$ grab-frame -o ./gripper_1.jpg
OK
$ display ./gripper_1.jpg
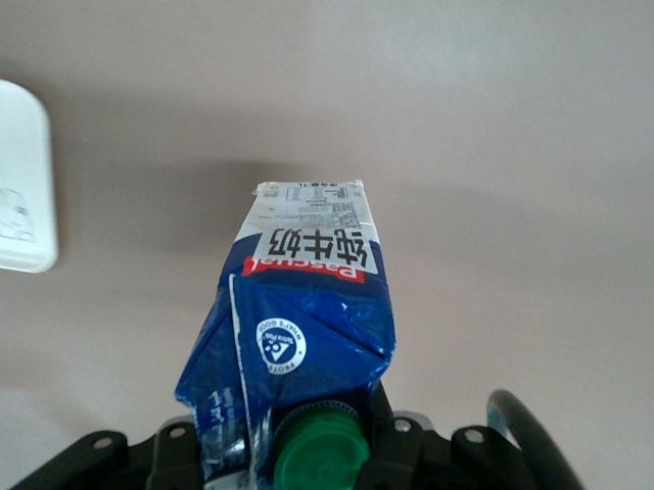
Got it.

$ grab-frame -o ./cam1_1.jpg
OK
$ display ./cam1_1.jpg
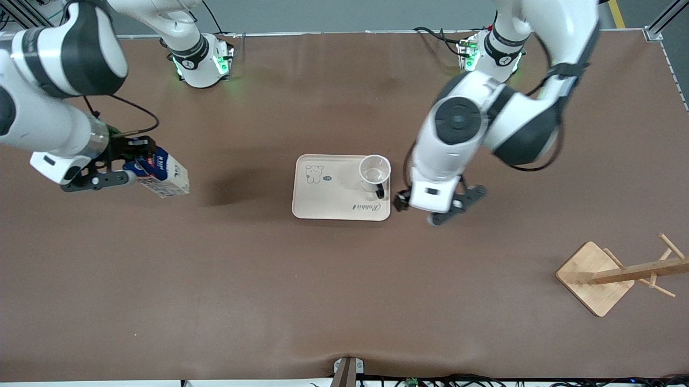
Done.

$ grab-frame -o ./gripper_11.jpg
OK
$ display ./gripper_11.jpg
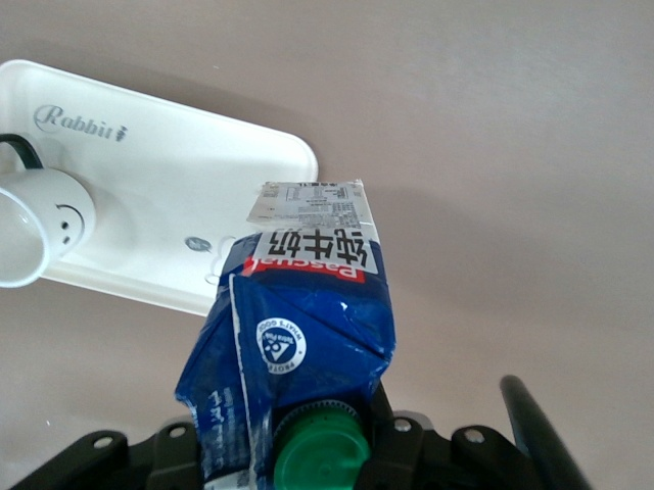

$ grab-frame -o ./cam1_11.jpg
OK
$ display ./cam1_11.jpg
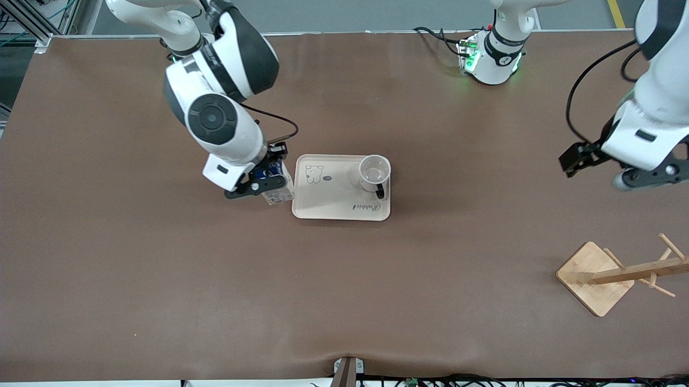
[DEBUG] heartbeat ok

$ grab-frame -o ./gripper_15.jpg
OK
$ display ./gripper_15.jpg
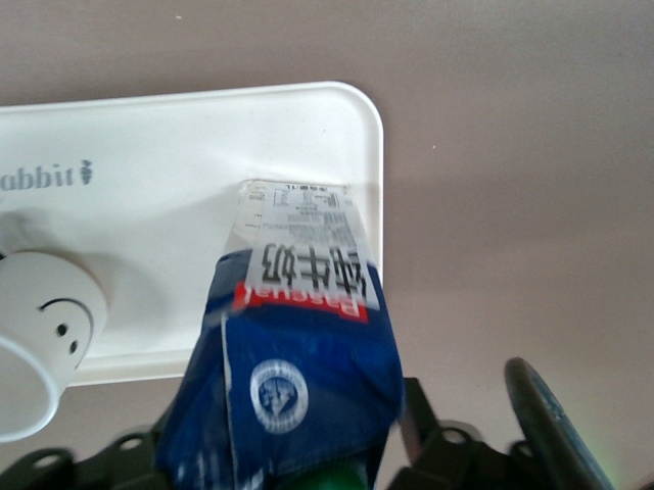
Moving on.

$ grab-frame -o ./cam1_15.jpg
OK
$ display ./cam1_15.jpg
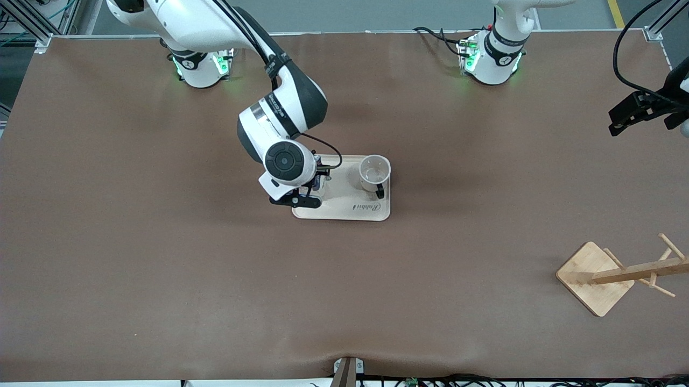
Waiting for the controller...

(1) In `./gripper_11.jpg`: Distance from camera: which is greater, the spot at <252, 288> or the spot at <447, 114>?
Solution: The spot at <447, 114>.
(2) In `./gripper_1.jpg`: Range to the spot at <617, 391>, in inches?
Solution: About 23.1 inches.
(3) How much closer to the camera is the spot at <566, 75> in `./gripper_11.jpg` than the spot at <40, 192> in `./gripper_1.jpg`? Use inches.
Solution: 3.4 inches.
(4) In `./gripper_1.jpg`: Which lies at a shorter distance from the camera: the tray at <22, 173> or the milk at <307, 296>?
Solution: The milk.
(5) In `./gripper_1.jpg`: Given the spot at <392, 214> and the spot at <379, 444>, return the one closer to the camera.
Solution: The spot at <379, 444>.
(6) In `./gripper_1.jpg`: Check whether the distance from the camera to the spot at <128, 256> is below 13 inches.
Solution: No.
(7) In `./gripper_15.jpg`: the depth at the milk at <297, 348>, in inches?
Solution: About 4.3 inches.
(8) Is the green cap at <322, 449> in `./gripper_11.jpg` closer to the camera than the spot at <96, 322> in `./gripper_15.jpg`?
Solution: Yes.
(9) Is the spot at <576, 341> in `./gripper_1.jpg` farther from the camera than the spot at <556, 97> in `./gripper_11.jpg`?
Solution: Yes.
